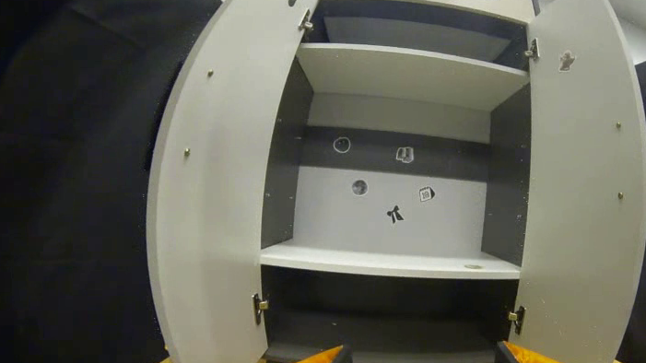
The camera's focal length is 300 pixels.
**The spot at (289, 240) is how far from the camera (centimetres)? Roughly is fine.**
About 70 centimetres

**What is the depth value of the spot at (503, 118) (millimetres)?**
About 575 millimetres

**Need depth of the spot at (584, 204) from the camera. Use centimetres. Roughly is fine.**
About 25 centimetres

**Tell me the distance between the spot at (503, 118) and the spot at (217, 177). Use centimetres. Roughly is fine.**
About 60 centimetres

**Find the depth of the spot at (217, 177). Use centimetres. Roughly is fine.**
About 32 centimetres

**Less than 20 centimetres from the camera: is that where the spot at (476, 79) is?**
No

